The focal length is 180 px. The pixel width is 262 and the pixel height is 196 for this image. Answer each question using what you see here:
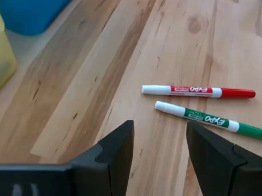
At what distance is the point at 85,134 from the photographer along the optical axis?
0.160 metres

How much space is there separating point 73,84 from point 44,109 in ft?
0.113

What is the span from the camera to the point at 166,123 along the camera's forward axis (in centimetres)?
17.5

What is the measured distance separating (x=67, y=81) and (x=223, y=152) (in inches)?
6.15

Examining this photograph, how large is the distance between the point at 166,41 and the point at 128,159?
0.179 m

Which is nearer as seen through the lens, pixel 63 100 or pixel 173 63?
pixel 63 100

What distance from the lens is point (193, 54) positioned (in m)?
0.222

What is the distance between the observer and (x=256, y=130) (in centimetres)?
17.4

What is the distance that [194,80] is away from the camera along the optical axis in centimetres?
20.4

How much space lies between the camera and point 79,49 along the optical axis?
0.654ft

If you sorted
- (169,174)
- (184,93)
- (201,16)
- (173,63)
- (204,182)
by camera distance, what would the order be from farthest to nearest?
(201,16) → (173,63) → (184,93) → (169,174) → (204,182)

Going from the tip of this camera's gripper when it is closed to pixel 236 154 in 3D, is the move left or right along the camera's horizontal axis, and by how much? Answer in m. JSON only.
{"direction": "right", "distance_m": 0.019}

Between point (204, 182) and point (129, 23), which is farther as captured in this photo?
point (129, 23)

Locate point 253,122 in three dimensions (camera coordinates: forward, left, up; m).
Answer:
(0.190, -0.141, -0.028)

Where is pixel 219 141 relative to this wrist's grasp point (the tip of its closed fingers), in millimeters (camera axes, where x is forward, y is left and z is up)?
(-34, -18, 1)

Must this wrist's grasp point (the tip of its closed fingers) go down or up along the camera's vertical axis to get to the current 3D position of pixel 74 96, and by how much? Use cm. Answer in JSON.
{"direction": "up", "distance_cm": 2.1}

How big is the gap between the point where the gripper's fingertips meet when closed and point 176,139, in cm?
6.9

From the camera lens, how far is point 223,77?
8.38 inches

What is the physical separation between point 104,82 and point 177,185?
0.121 m

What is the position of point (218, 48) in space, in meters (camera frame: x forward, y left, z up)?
(0.234, -0.121, 0.068)

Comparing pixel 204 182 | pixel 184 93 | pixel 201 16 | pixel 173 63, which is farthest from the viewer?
pixel 201 16

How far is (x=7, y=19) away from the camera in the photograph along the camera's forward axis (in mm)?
178

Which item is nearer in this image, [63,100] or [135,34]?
[63,100]

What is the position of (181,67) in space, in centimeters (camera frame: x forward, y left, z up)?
(21.0, -6.1, 3.7)

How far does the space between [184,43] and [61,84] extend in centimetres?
15.9

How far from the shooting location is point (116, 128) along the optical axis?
9.2 centimetres
